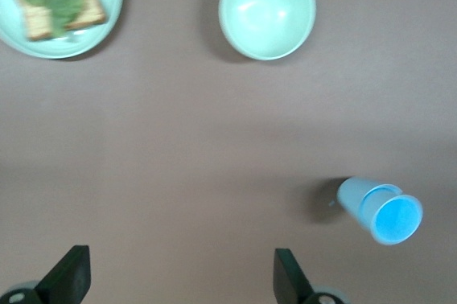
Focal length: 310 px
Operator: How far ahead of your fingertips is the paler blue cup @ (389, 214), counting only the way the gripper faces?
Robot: I'd say 313mm.
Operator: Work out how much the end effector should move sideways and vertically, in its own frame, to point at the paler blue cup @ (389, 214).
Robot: The gripper should go 302mm right and 70mm down.
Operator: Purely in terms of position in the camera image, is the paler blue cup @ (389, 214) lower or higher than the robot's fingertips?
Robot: In the camera image, the paler blue cup @ (389, 214) appears higher than the robot's fingertips.
